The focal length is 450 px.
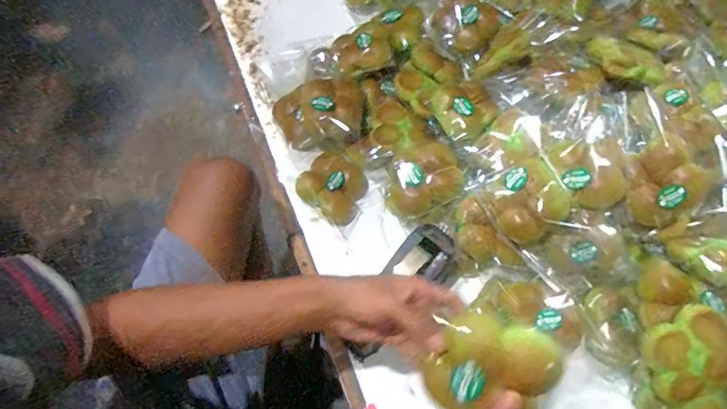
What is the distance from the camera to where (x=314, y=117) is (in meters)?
0.782

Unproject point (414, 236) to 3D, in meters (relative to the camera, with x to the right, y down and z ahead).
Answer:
(0.076, 0.047, 0.661)

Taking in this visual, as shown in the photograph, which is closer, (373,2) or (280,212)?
(280,212)

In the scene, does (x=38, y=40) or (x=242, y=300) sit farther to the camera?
(x=38, y=40)

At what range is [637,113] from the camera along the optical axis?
70.9cm

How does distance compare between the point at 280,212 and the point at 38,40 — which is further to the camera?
the point at 38,40

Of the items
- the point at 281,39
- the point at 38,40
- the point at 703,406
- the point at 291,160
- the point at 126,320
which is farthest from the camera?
the point at 38,40

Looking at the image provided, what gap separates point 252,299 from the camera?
443 mm

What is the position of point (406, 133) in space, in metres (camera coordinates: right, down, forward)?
(0.074, -0.123, 0.775)

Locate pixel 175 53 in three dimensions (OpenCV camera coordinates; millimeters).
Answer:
(-507, -408, 1205)

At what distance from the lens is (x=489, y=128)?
29.49 inches

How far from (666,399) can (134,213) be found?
1.075 meters

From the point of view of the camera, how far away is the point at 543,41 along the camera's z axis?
2.778 ft

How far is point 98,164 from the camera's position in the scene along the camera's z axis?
1.074m

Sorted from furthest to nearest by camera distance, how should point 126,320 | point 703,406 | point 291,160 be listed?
point 291,160, point 703,406, point 126,320

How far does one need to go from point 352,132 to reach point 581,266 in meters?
0.428

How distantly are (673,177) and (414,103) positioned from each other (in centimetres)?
40.7

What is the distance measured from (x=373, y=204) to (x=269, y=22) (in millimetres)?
486

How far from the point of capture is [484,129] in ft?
2.444

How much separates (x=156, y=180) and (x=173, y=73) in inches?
12.17

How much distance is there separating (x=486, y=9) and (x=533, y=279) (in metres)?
0.554

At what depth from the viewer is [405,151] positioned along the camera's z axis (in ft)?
2.450

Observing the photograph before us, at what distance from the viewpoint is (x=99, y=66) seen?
3.868ft
